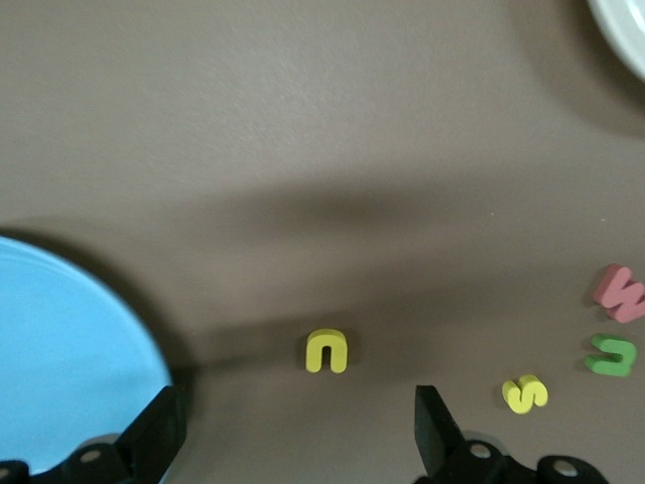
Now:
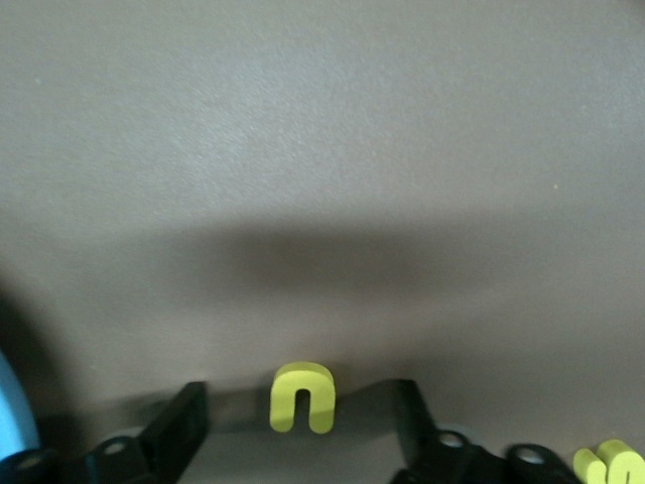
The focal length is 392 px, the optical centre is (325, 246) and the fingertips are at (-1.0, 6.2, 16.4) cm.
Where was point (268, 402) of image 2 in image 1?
[304, 353]
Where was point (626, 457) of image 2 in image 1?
[534, 385]
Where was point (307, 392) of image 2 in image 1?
[329, 348]
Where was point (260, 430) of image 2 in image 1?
[299, 371]
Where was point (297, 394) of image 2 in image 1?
[323, 349]
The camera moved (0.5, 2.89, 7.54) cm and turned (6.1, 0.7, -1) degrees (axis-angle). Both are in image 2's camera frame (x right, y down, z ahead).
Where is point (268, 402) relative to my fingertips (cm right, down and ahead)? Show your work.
In image 1: (304, 353)
Lens distortion: small
Without the rotation = (304, 353) rotated by (-6.1, -0.7, 1) degrees = (296, 399)
Parallax in x = 296 - 268 = 28 px
Pixels from centre = 296 - 325 = -29 px
Depth = (focal length * move right - pixels from centre * move ahead) / parallax = (392 * 0.5 - (-29) * 7.54) / 28 = (196 - (-218.66)) / 28 = 414.66 / 28 = 14.8 cm
Right of the camera = (x - centre x) * depth / focal length = (268 - 325) * 14.8 / 392 = -2.2 cm
Down from the camera = (y - centre y) * depth / focal length = (402 - 246) * 14.8 / 392 = 5.9 cm
From the fingertips = (right, down, depth) - fingertips = (-2.2, 5.9, 14.8) - (-1.0, 6.2, 16.4) = (-1.2, -0.3, -1.6) cm
Is that point where the fingertips would close? yes
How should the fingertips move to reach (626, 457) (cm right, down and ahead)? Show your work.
In image 1: (534, 385)
Lens distortion: small
Without the rotation = (534, 385) rotated by (-6.1, -0.7, 1) degrees = (534, 437)
Parallax in x = 534 - 626 = -92 px
Pixels from centre = 534 - 325 = 209 px
Depth = (focal length * move right - pixels from centre * move ahead) / parallax = (392 * 0.5 - 209 * 7.54) / (-92) = (196 - 1575.86) / (-92) = -1379.86 / (-92) = 15.0 cm
Right of the camera = (x - centre x) * depth / focal length = (626 - 325) * 15.0 / 392 = 11.5 cm
Down from the camera = (y - centre y) * depth / focal length = (457 - 246) * 15.0 / 392 = 8.1 cm
From the fingertips = (right, down, depth) - fingertips = (11.5, 8.1, 15.0) - (-1.0, 6.2, 16.4) = (12.5, 1.9, -1.4) cm
Is that point where the fingertips would close? no
